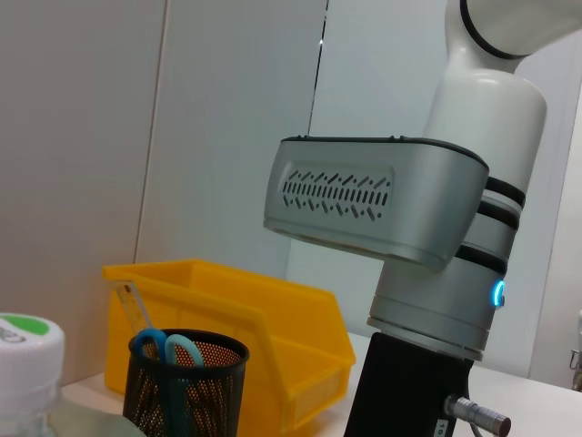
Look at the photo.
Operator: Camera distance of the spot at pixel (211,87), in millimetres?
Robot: About 680 millimetres
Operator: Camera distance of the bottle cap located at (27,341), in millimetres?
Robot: About 141 millimetres
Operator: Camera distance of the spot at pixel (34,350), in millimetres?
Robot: About 139 millimetres
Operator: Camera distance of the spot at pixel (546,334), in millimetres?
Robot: About 2364 millimetres
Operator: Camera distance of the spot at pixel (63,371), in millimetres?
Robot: About 544 millimetres
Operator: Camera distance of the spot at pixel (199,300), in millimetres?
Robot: About 482 millimetres
